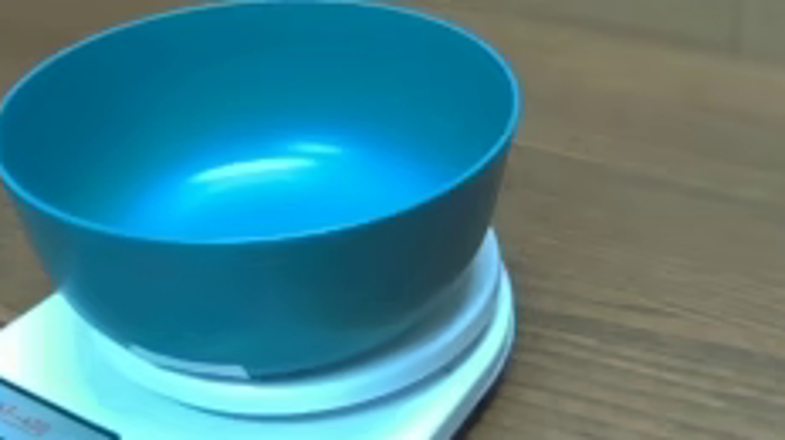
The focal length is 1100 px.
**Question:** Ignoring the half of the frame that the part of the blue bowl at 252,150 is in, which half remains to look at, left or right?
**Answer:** right

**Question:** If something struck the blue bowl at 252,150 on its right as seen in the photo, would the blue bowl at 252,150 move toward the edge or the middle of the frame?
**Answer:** the edge

